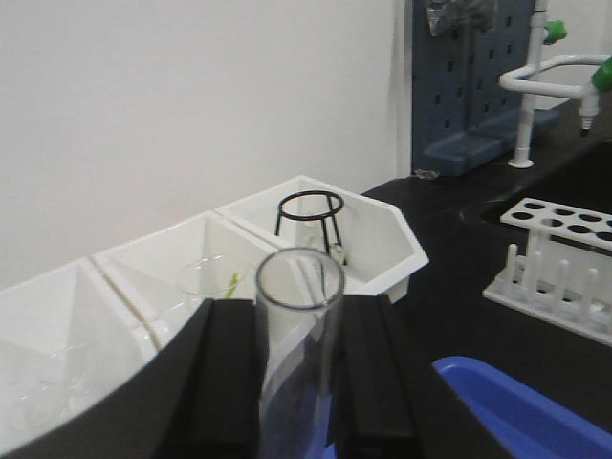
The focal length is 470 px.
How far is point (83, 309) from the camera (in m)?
0.532
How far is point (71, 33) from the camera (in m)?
0.529
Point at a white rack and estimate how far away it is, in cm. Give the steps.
Pixel: (557, 282)
Endpoints: (546, 321), (574, 206)
Size in the image = sqrt((574 - 546)^2 + (321 - 206)^2) = 118 px
True size: about 14.1 cm
Distance = focal length * true size / size in the image = 470 * 14.1 / 118 = 56.2 cm
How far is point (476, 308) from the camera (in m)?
0.572
